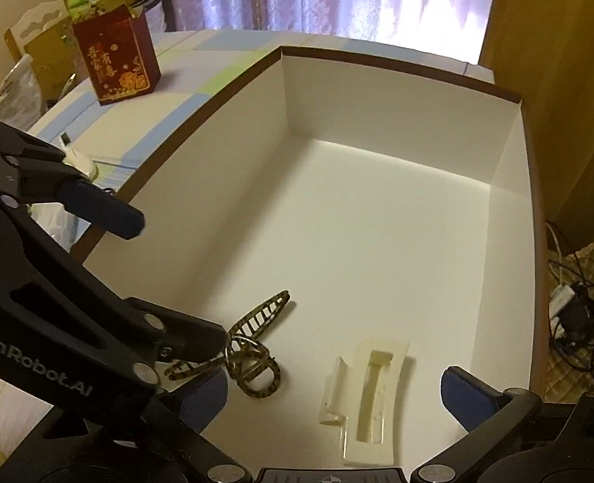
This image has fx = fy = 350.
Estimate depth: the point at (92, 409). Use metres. It's about 0.066 m away.
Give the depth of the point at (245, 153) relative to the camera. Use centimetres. Estimated at 34.2 cm.
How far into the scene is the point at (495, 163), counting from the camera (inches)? 13.0 in.
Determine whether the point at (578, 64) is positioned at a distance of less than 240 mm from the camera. no
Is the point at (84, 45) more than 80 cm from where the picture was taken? no
